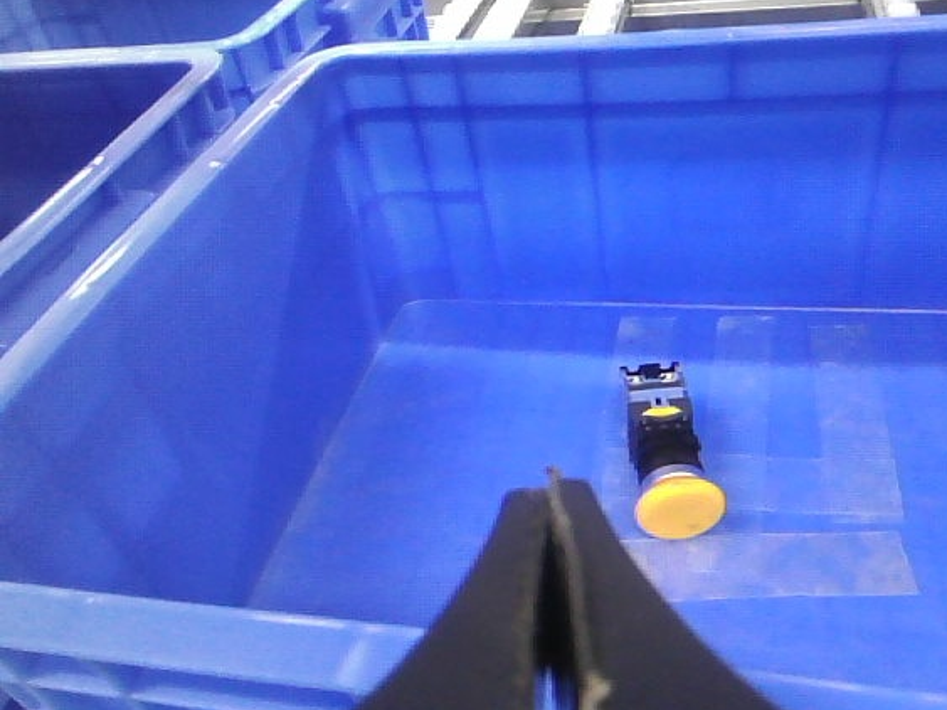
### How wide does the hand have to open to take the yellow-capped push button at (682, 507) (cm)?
I'd estimate 3.9 cm.

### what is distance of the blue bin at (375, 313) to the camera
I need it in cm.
Roughly 48.7 cm.

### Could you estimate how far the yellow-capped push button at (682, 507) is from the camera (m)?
Close to 0.366 m.

